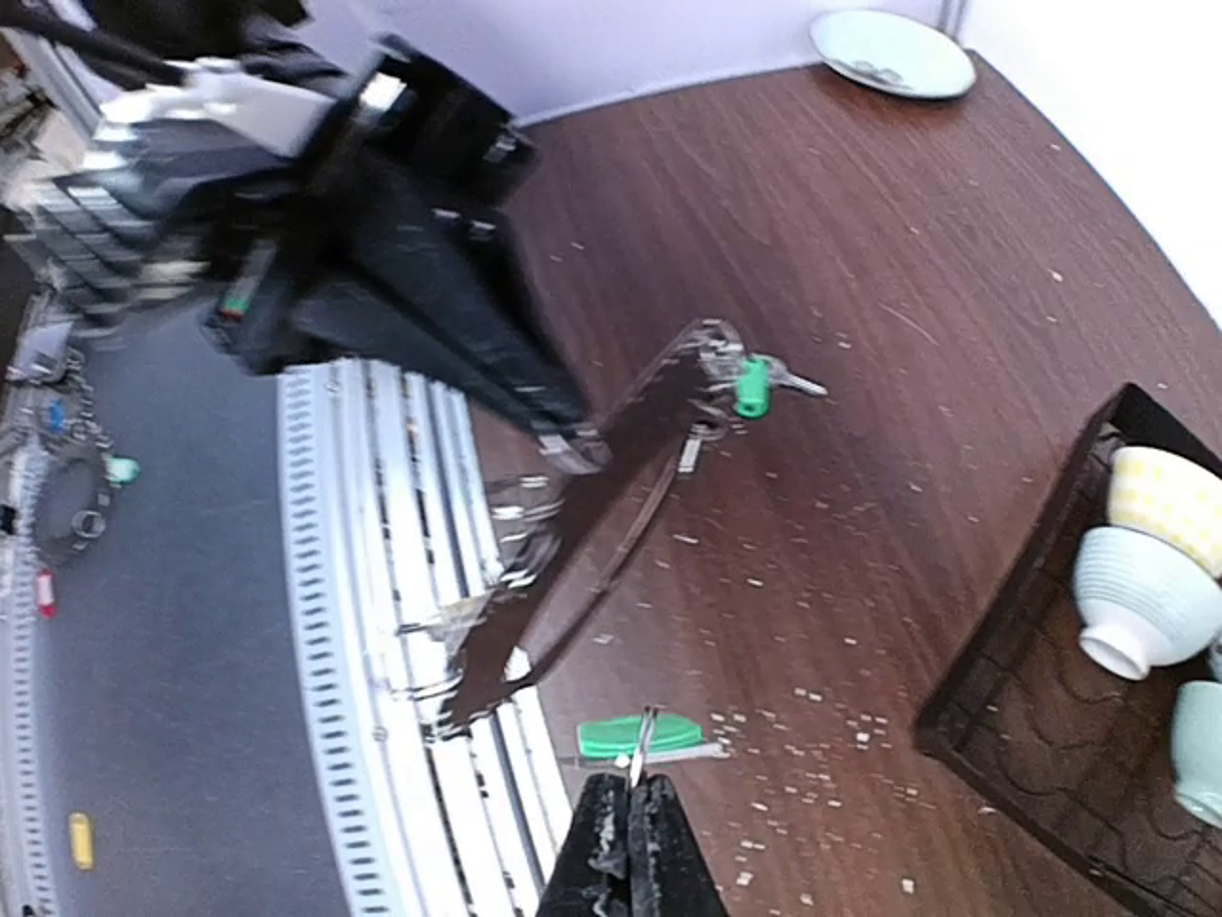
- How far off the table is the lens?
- Approximately 40.4 cm.
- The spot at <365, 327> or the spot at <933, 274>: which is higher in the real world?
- The spot at <365, 327>.
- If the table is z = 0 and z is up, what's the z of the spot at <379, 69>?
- Approximately 32.7 cm.
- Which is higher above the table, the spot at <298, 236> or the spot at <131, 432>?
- The spot at <298, 236>.
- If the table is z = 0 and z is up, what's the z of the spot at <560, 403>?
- Approximately 26.5 cm.
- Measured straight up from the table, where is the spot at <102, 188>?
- Approximately 36.4 cm.
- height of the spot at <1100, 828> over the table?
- Approximately 1.5 cm.
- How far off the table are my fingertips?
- Approximately 29.8 cm.
